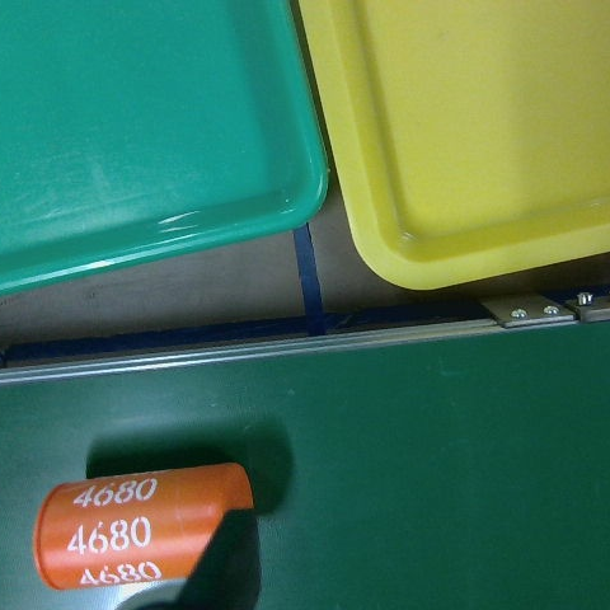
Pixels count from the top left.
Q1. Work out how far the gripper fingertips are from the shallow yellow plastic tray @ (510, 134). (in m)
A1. About 0.219 meters

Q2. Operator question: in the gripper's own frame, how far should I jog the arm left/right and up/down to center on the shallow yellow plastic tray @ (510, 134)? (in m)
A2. Right by 0.051 meters, then up by 0.130 meters

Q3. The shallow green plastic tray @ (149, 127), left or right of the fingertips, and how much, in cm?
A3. Left by 13.8 centimeters

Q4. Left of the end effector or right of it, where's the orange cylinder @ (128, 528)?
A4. Left

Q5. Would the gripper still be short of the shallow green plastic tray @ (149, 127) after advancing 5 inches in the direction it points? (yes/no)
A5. Yes

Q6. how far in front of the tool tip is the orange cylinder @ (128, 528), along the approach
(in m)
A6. About 0.085 meters

